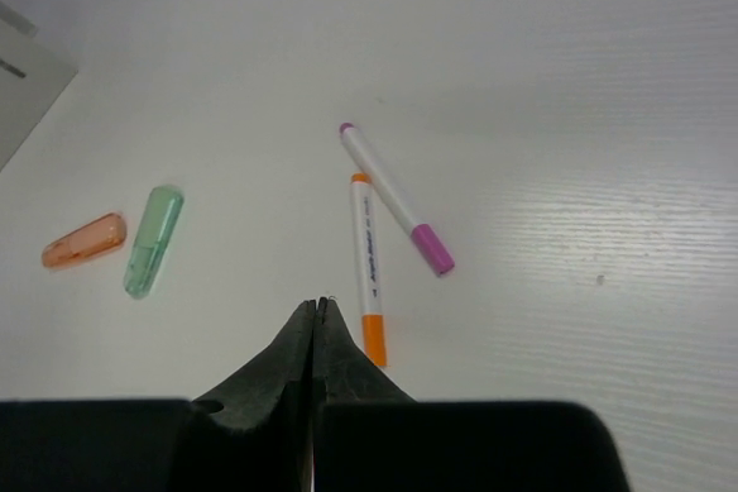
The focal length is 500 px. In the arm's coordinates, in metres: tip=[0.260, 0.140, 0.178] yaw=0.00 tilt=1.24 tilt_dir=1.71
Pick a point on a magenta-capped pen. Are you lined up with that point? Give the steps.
Magenta-capped pen: at (397, 200)
Where the gripper would land if lowered straight down: (432, 364)
Offset right in the picture ≈ -0.012 m
Offset up in the picture ≈ 0.098 m
Picture right, in the arm's axes = (cos(yaw), sin(yaw)) = (cos(0.00), sin(0.00)) = (1.000, 0.000)
Picture up, in the arm's axes = (-sin(yaw), cos(yaw)) = (0.000, 1.000)
Move = offset right · picture right + offset up · picture up = -0.012 · (1.000, 0.000) + 0.098 · (0.000, 1.000) = (-0.012, 0.098) m
New position = tip + move = (0.260, 0.140) + (-0.012, 0.098) = (0.248, 0.238) m
Distance to move = √((-0.012)² + 0.098²) = 0.099 m
Lined up (within 0.02 m)? 0.099 ≥ 0.02, so no
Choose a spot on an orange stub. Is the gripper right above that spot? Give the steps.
Orange stub: at (85, 240)
Where the gripper would land if lowered straight down: (432, 364)
Offset right in the picture ≈ -0.268 m
Offset up in the picture ≈ 0.109 m
Picture right, in the arm's axes = (cos(yaw), sin(yaw)) = (cos(0.00), sin(0.00)) = (1.000, 0.000)
Picture up, in the arm's axes = (-sin(yaw), cos(yaw)) = (0.000, 1.000)
Move = offset right · picture right + offset up · picture up = -0.268 · (1.000, 0.000) + 0.109 · (0.000, 1.000) = (-0.268, 0.109) m
New position = tip + move = (0.260, 0.140) + (-0.268, 0.109) = (-0.008, 0.249) m
Distance to move = √((-0.268)² + 0.109²) = 0.289 m
Lined up (within 0.02 m)? 0.289 ≥ 0.02, so no
